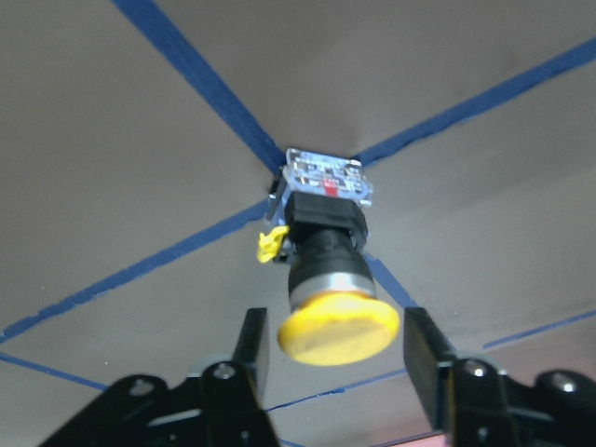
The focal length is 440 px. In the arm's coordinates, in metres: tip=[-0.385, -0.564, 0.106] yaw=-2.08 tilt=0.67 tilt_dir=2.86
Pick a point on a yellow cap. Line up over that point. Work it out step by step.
Yellow cap: pixel (336, 331)
Where the gripper would land: (337, 327)
Gap right in the picture ≈ -0.001 m
Gap up in the picture ≈ 0.008 m
Picture right, in the arm's axes = (cos(yaw), sin(yaw)) = (cos(-2.08), sin(-2.08)) = (-0.487, -0.873)
Picture up, in the arm's axes = (-sin(yaw), cos(yaw)) = (0.873, -0.487)
Move = gap right · picture right + gap up · picture up = -0.001 · (-0.487, -0.873) + 0.008 · (0.873, -0.487) = (0.007, -0.003) m
New position = tip + move = (-0.385, -0.564) + (0.007, -0.003) = (-0.378, -0.567) m
Distance to move = √(0.007² + (-0.003)²) = 0.008 m
Lined up before moving (within 0.02 m)? 0.008 < 0.02, so yes
